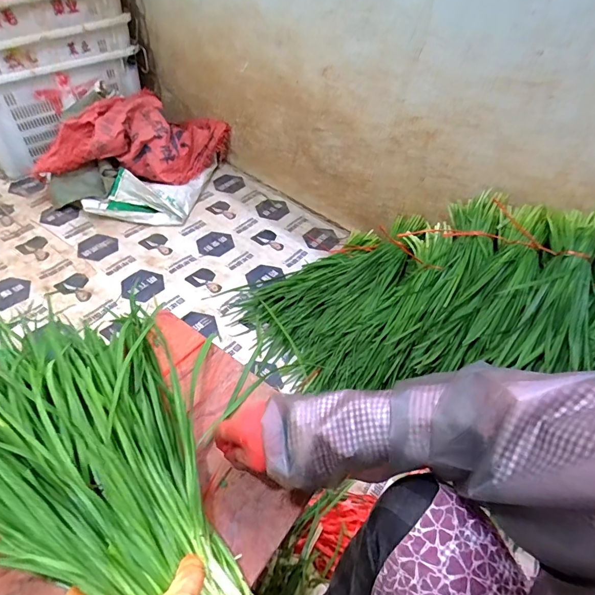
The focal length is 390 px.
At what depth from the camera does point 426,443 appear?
378 mm

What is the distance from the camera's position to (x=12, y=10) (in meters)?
1.294

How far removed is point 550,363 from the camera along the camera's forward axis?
755mm

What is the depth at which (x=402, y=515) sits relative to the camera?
383mm

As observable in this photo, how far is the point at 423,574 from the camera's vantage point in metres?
0.353

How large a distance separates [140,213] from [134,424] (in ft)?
3.714

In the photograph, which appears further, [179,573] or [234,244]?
[234,244]

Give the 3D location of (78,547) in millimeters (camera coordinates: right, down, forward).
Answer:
(-202, 230, 359)

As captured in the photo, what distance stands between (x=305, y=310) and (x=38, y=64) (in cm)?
135.1

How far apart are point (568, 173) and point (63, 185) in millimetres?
1628

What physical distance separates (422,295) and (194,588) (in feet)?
2.459

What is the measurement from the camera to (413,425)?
1.252 feet

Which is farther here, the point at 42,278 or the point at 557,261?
the point at 42,278

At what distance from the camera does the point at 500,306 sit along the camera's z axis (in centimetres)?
82.9

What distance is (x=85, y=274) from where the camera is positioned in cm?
122.8

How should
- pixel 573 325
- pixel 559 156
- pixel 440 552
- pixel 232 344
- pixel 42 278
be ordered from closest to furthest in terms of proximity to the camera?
pixel 440 552 < pixel 573 325 < pixel 559 156 < pixel 232 344 < pixel 42 278

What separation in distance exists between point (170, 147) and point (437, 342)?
1257 mm

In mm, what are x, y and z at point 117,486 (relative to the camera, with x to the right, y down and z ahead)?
(-184, 193, 399)

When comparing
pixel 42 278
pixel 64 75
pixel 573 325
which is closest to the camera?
pixel 573 325

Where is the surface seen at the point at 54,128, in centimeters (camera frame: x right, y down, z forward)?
(-98.8, -68.6, 157.6)

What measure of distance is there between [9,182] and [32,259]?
565 millimetres

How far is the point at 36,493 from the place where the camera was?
0.383 m
